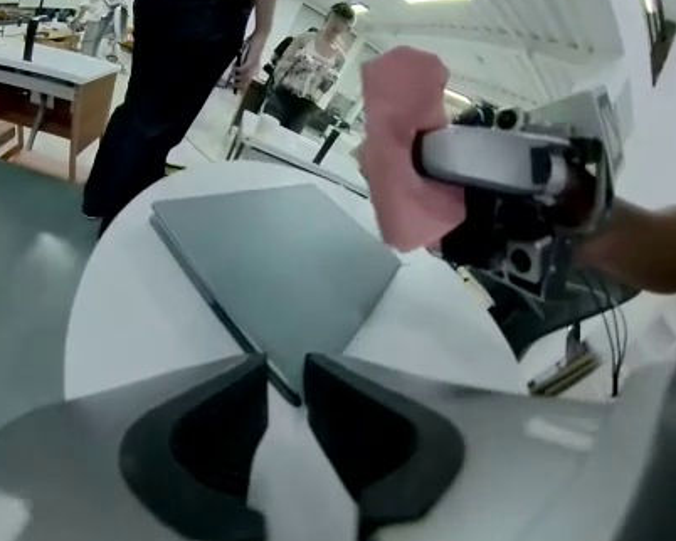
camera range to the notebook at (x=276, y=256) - 188mm
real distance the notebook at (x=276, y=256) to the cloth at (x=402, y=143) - 119mm
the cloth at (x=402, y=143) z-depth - 112mm
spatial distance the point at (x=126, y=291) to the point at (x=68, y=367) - 49mm
